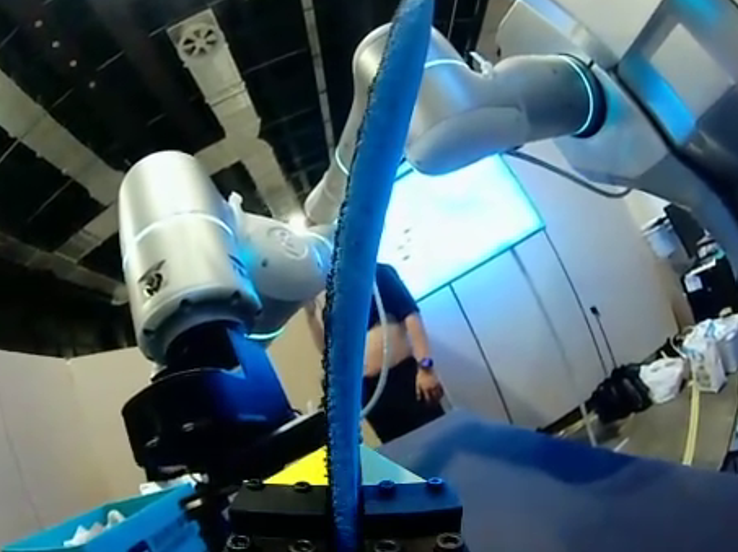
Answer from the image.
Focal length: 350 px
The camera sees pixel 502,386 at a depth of 2.0 m.
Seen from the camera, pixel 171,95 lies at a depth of 3.4 m.
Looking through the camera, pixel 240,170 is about 4.9 m away.
